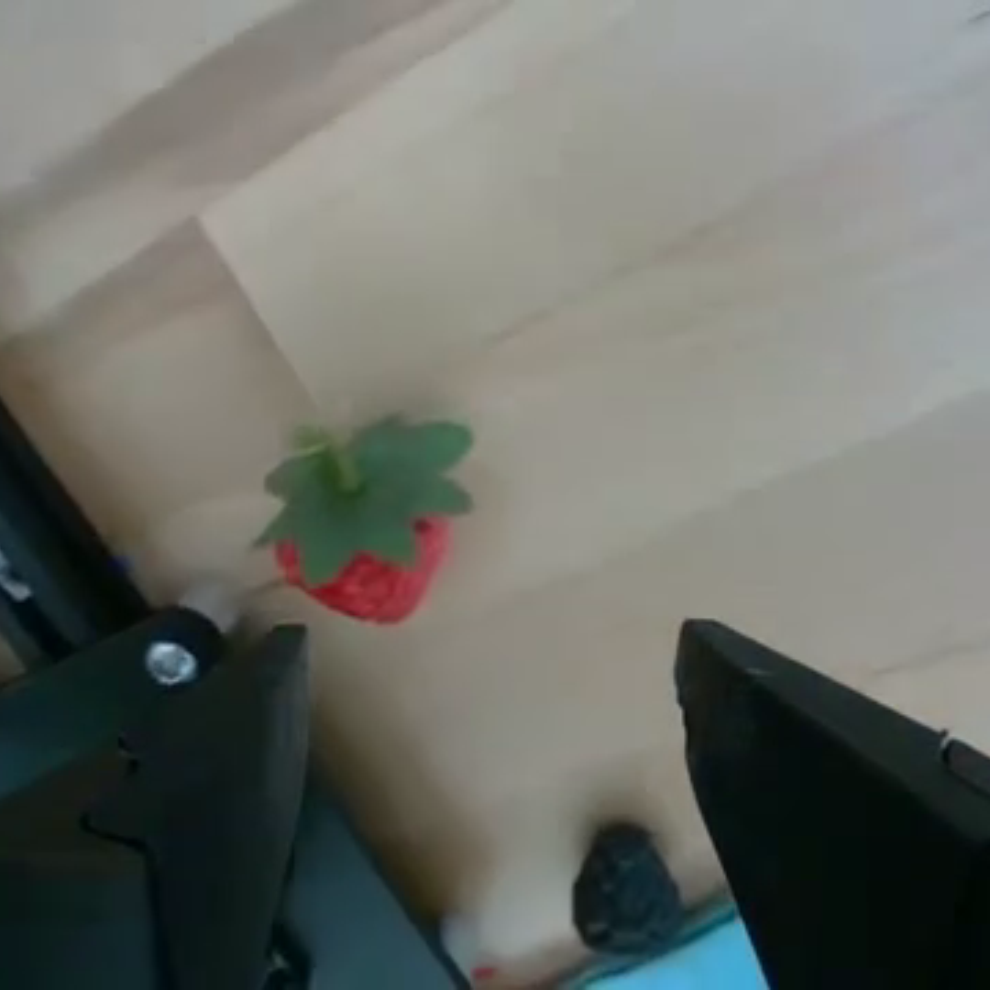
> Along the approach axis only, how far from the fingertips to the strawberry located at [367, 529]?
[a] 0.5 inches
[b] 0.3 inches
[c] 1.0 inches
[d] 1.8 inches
d
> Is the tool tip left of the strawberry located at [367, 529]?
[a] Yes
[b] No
b
